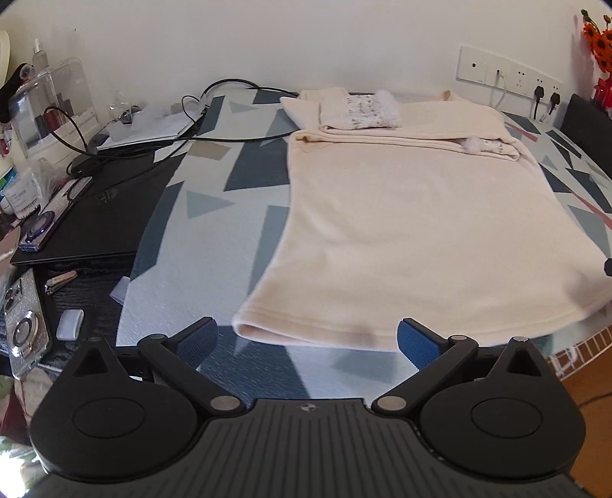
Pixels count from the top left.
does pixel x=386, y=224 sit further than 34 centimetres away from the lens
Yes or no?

no

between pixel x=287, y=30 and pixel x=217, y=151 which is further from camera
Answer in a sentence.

I think pixel x=287, y=30.

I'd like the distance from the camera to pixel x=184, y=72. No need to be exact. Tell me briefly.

Depth: 48 centimetres.

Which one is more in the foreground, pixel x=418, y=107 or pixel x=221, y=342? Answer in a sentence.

That would be pixel x=221, y=342.

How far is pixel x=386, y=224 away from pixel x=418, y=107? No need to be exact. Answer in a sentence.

It comes to 28 centimetres.

